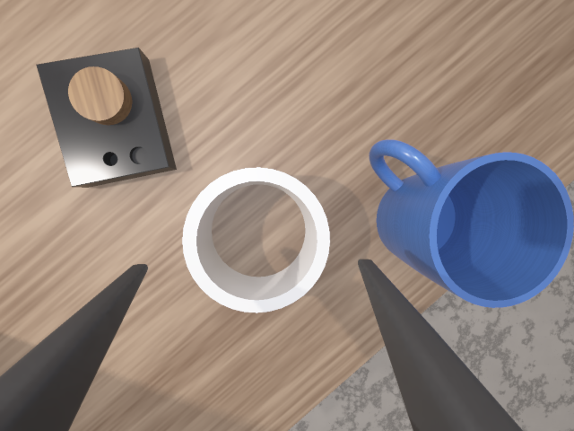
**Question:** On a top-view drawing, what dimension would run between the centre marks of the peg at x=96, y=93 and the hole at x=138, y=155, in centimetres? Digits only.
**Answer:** 4.2

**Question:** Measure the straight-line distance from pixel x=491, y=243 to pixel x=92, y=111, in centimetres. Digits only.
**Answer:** 28.9

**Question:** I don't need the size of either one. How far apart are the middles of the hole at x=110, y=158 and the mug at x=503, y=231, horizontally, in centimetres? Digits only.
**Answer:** 24.2

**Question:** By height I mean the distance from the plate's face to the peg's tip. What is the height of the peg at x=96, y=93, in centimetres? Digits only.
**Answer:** 1.1

